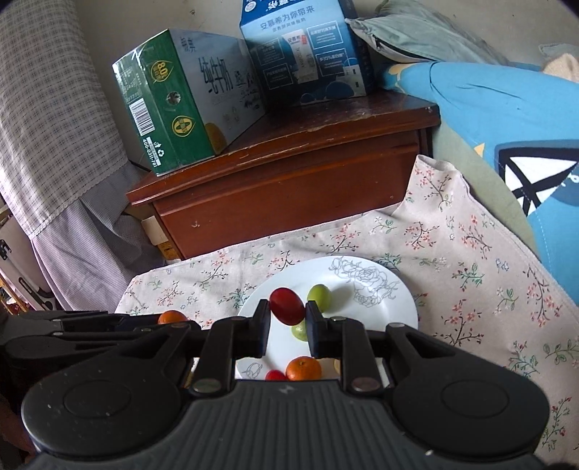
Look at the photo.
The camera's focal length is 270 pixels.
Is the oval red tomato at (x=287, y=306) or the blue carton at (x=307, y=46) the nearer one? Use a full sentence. Depth-wise, of the oval red tomato at (x=287, y=306) and the blue carton at (x=307, y=46), the nearer is the oval red tomato.
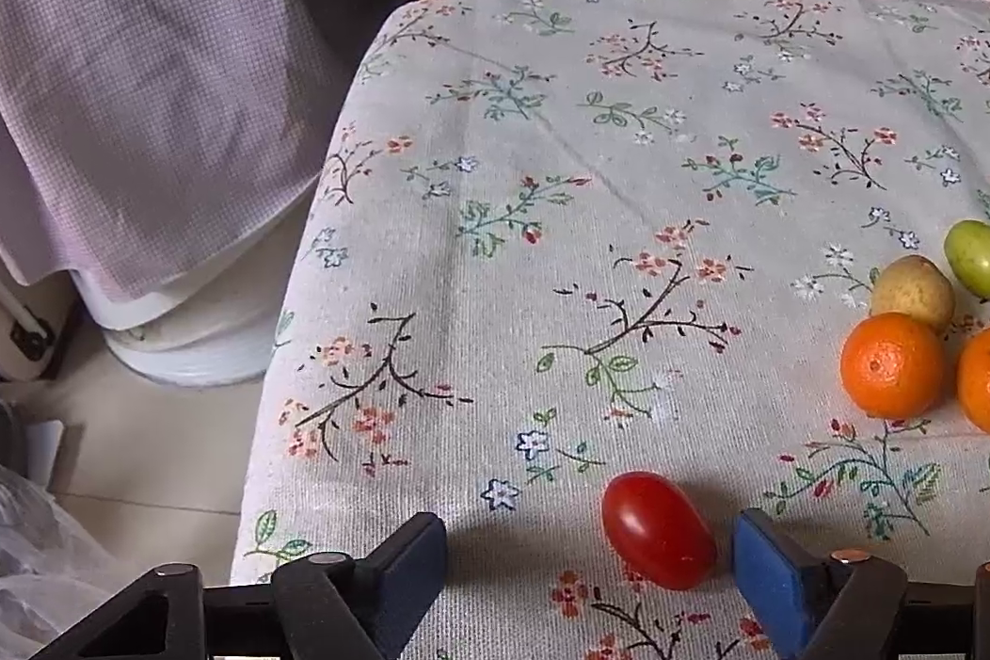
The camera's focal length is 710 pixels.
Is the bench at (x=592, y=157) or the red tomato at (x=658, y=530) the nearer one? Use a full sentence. Depth-wise, of the bench at (x=592, y=157) and the red tomato at (x=658, y=530), the nearer is the red tomato.
